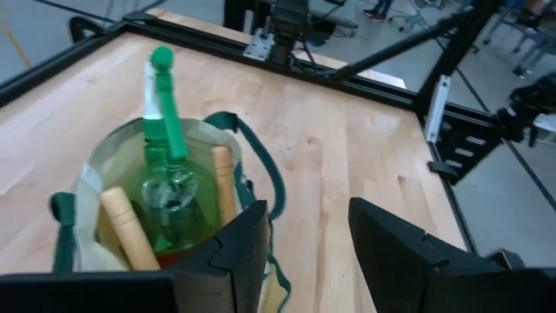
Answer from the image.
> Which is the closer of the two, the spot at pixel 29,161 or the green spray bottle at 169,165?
The green spray bottle at 169,165
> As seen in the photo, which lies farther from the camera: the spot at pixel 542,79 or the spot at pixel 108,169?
The spot at pixel 542,79
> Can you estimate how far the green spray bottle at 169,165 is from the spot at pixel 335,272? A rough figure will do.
9 inches
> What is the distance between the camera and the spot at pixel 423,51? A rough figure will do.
143 inches
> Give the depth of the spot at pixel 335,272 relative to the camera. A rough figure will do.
14 inches
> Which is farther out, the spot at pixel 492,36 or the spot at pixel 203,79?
The spot at pixel 492,36
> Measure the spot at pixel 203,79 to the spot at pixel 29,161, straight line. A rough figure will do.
13 inches
